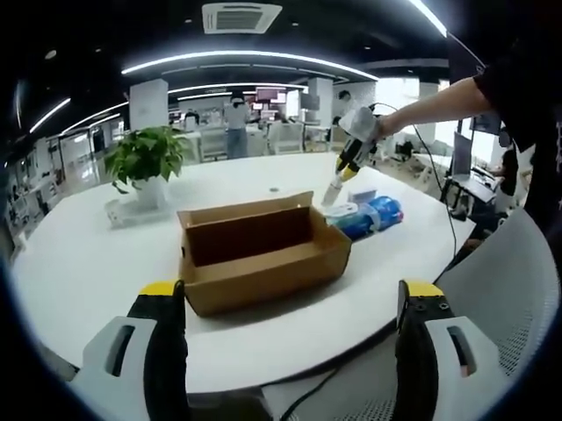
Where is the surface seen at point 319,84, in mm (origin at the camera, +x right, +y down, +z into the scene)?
(1128, -4453, 5766)

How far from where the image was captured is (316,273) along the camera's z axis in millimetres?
312

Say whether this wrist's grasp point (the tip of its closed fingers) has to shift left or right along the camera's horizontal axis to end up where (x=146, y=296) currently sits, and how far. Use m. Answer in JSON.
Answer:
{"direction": "left", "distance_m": 0.079}

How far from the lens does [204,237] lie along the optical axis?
0.355 m

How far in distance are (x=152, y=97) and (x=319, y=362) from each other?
6.319m

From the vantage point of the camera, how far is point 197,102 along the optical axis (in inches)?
204.82

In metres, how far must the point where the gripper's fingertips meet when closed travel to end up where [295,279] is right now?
0.187

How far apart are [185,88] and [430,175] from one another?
7037 millimetres

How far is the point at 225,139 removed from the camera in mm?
2938

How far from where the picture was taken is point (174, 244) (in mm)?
416

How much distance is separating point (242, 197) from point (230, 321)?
473mm

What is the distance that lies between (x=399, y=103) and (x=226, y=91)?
5.762 meters

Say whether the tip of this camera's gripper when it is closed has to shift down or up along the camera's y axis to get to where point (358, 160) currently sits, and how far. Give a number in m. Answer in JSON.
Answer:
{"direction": "up", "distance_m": 0.157}

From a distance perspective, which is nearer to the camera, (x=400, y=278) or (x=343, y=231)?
(x=400, y=278)

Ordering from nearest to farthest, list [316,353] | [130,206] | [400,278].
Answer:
[316,353] < [400,278] < [130,206]

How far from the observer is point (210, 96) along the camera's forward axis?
5.256 metres

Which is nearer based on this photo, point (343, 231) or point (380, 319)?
point (380, 319)

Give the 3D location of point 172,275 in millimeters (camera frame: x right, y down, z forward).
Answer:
(-251, 152, 325)

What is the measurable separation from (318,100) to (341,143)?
1.433 m

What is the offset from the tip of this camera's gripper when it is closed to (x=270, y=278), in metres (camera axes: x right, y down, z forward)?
(-0.026, 0.061, 0.144)

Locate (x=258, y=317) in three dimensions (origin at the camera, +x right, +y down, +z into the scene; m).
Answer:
(-0.050, 0.187, 0.270)

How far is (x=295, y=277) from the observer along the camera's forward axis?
0.293m

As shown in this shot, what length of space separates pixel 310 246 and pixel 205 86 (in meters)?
6.798

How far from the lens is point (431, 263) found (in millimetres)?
361

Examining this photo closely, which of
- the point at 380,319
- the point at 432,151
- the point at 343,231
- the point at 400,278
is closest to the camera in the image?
the point at 380,319

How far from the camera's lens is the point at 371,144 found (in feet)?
1.256

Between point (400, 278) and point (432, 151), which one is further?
point (432, 151)
